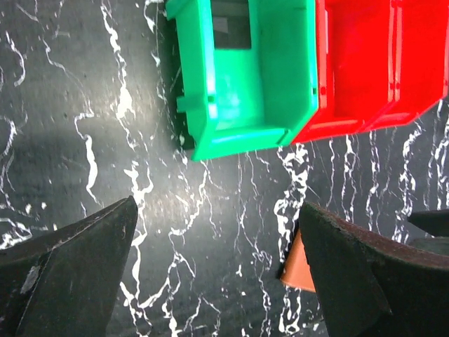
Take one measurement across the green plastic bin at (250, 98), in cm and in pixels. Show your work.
Actual size ≈ 12.9 cm
Opposite edges: (183, 80), (317, 75)
Apparent size = sqrt((317 - 183)^2 + (80 - 75)^2) = 134 px
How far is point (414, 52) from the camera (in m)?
0.384
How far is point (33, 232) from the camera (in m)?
0.244
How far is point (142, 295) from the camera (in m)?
0.299
